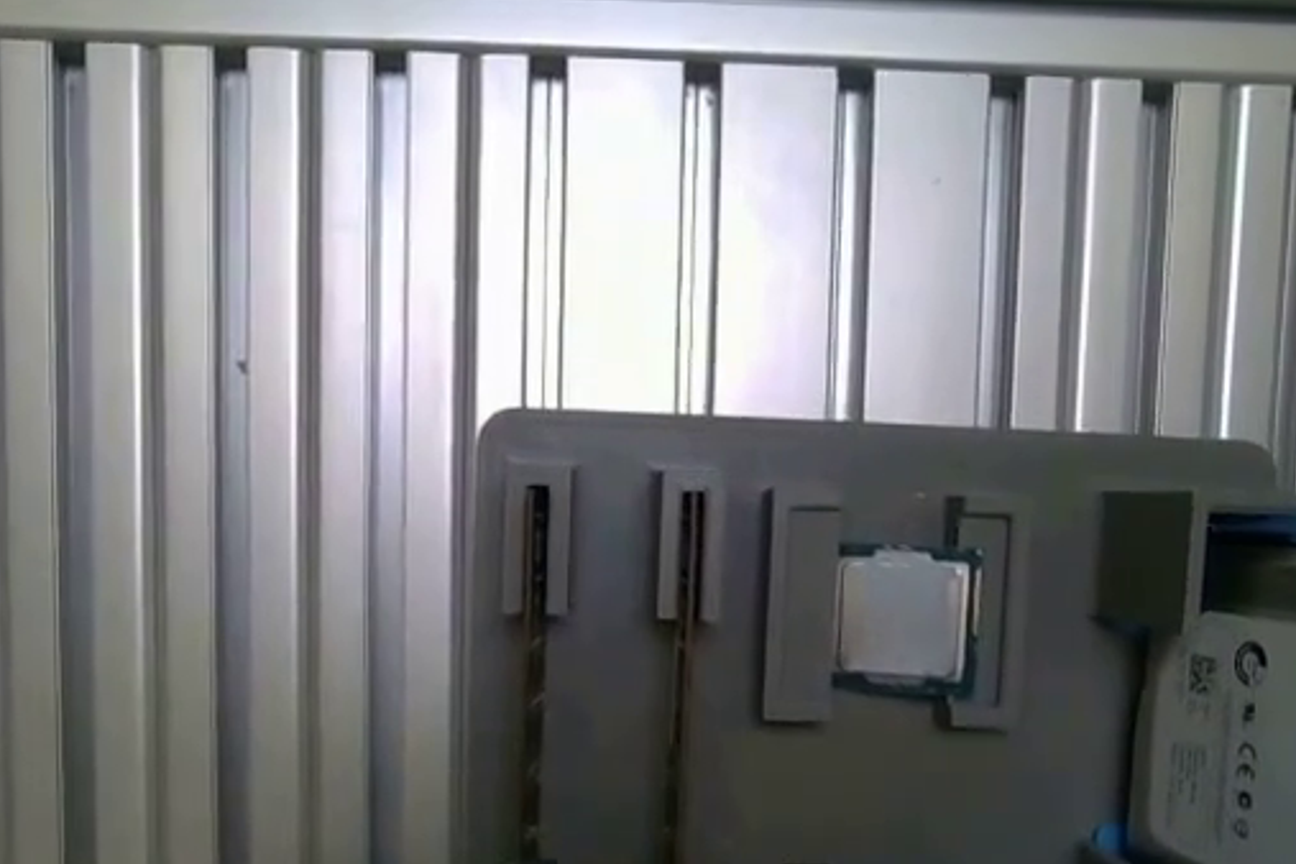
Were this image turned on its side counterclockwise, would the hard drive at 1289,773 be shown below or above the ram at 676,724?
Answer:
above
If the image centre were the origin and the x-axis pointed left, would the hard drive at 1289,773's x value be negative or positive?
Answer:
negative
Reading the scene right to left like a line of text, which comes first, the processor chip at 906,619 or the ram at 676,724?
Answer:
the processor chip
